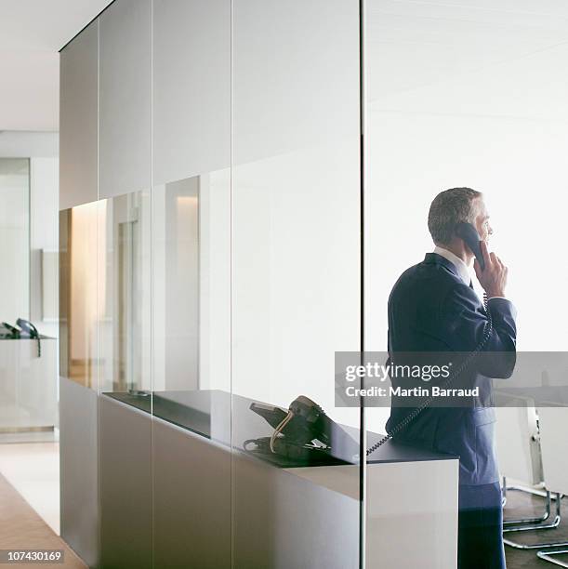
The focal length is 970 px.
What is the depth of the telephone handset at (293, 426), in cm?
272.1
